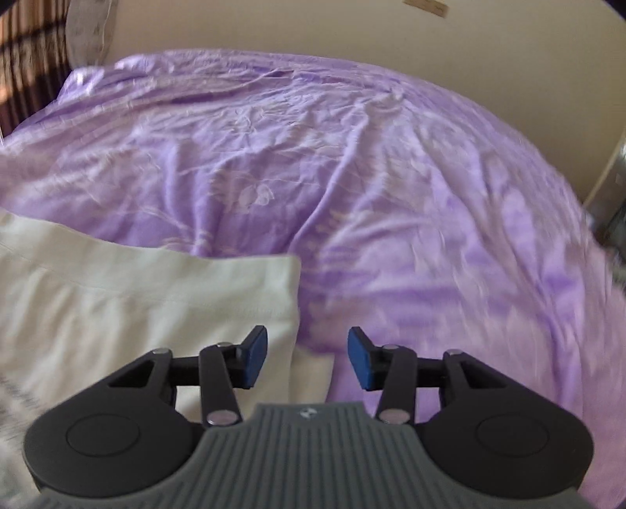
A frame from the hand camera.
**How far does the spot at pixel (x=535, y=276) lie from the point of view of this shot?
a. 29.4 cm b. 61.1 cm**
a.

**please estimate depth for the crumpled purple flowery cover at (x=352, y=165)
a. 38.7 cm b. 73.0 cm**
a.

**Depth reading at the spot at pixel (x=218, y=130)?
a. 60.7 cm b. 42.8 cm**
b.

